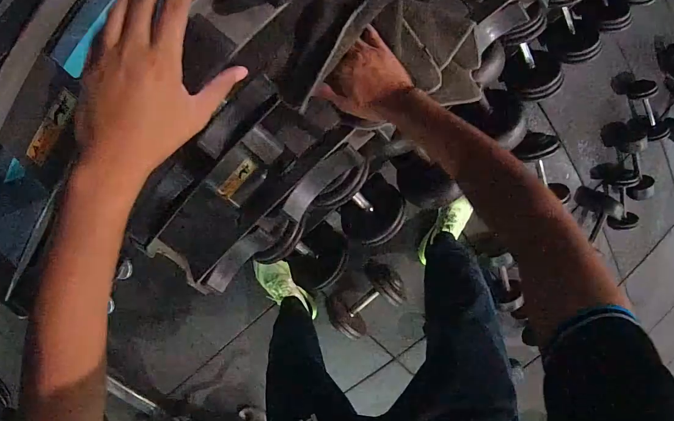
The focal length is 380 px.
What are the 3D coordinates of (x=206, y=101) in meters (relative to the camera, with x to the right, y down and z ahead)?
(-0.101, -0.089, 0.279)

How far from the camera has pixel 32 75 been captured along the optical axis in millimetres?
261

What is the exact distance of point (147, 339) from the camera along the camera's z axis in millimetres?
1349

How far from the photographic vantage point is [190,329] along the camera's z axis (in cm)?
134.3

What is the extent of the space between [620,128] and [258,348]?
1661mm

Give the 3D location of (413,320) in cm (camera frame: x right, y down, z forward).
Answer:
(29.1, 40.6, 135.8)

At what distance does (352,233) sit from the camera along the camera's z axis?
1.05m

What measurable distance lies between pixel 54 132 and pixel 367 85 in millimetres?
365

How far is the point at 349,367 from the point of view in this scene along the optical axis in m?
1.31

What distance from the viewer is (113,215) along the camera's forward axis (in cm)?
23.5

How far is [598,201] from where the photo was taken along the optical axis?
120.4 cm

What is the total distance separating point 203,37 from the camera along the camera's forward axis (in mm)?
241

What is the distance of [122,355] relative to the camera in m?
1.37

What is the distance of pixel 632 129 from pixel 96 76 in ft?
5.28

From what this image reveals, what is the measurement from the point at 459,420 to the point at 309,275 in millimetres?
637

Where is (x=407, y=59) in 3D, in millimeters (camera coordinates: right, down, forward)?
(102, -219, 509)
